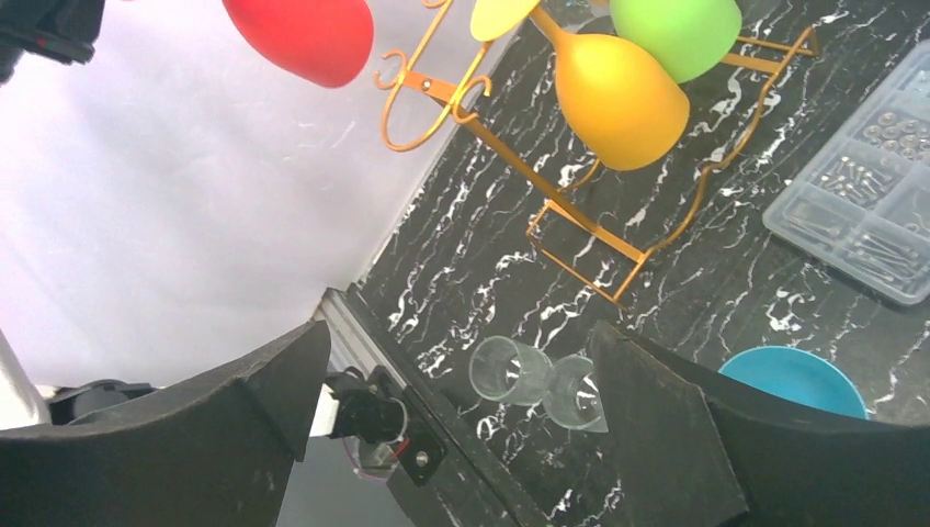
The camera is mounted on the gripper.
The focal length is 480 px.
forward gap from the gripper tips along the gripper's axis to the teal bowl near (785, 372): 0.065 metres
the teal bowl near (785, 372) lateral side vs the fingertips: right
